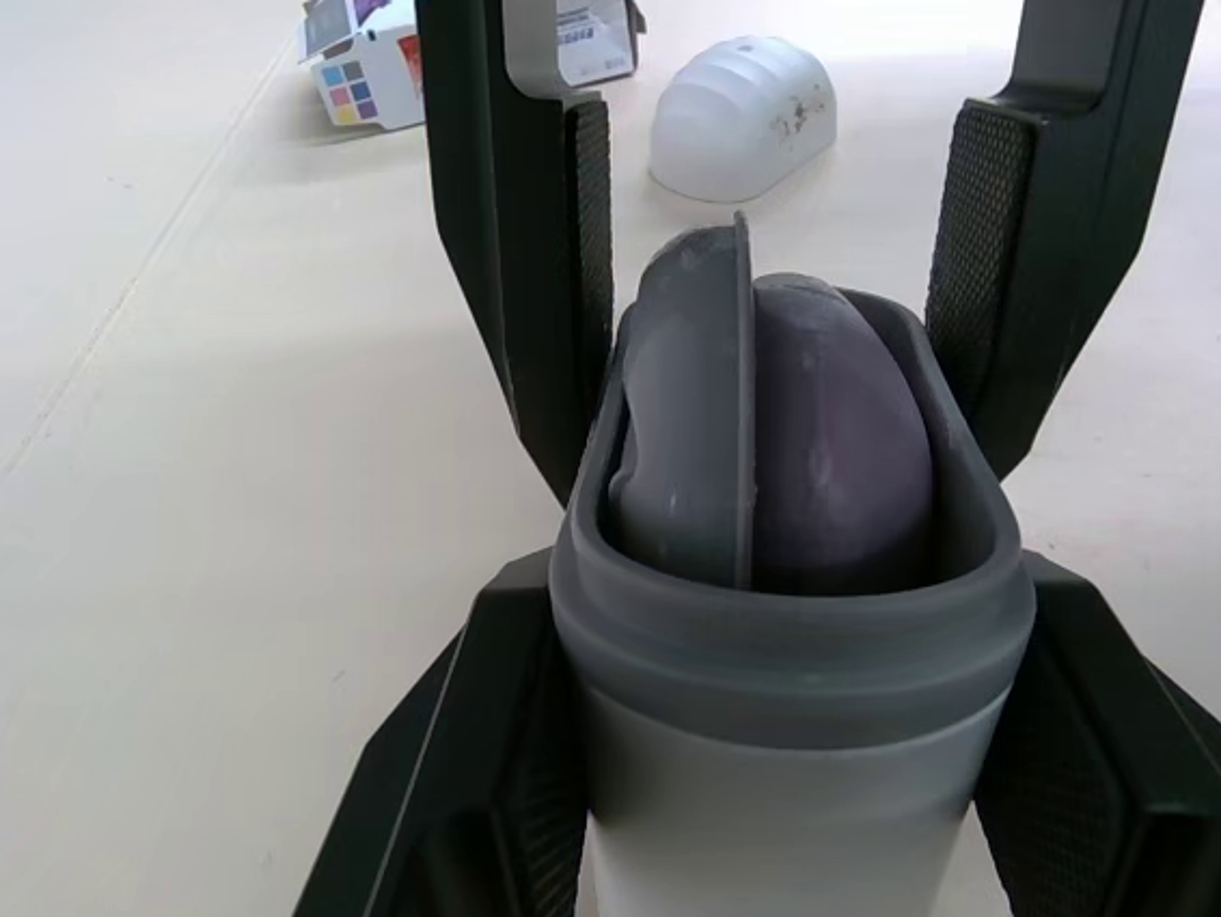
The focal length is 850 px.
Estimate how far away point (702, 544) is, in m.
0.068
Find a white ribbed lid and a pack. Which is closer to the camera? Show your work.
White ribbed lid: at (743, 121), depth ≈ 24.9 cm
Pack: at (361, 61), depth ≈ 29.0 cm
Compare the depths: 24.9 < 29.0
Closer to the camera: white ribbed lid
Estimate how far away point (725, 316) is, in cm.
7.3
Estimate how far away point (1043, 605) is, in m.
0.073
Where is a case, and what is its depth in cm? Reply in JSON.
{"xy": [788, 646], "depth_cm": 6.1}
